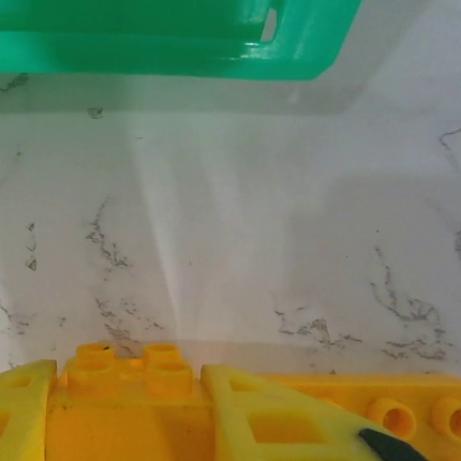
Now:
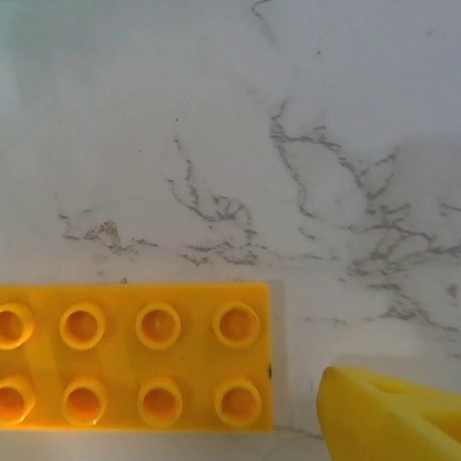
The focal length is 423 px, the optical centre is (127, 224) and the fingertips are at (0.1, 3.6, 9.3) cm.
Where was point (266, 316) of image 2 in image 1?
out of view
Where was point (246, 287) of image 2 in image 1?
[459, 386]
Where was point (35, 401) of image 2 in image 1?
out of view
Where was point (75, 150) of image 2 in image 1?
[290, 254]
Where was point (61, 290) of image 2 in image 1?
[301, 386]
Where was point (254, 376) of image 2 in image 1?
out of view
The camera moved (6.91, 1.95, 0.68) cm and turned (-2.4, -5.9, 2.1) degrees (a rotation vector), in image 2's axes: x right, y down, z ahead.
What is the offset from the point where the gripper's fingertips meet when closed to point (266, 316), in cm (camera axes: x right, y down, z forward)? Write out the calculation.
Same point in image 1: out of view, so can't triangulate
Depth by eye ≈ 8.9 cm
Right of the camera = (x - centre x) · depth / focal length = (266 - 127) · 8.9 / 423 = 2.9 cm
Down from the camera = (y - centre y) · depth / focal length = (316 - 224) · 8.9 / 423 = 1.9 cm
From the fingertips = (right, down, depth) - fingertips = (2.9, 1.9, 8.9) - (0.1, 3.6, 9.3) = (2.8, -1.7, -0.4) cm
Is that point where the fingertips would close? maybe
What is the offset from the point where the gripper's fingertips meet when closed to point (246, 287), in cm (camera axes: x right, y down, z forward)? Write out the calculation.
Same point in image 1: (459, 386)
Lens distortion: small
With the camera's turn undone = (459, 386) rotated by (2.4, 5.9, -2.1) degrees = (536, 366)
Shift in x = 536 - 246 = 290 px
Pixels from centre = 536 - 127 = 409 px
Depth = (focal length · move right - pixels from centre · move ahead) / shift = (423 · 6.91 - 409 · 0.68) / 290 = (2922.93 - 278.12) / 290 = 2644.81 / 290 = 9.1 cm
Right of the camera = (x - centre x) · depth / focal length = (246 - 127) · 9.1 / 423 = 2.6 cm
Down from the camera = (y - centre y) · depth / focal length = (287 - 224) · 9.1 / 423 = 1.4 cm
From the fingertips = (right, down, depth) - fingertips = (2.6, 1.4, 9.1) - (0.1, 3.6, 9.3) = (2.5, -2.2, -0.2) cm
Is that point where the fingertips would close? no
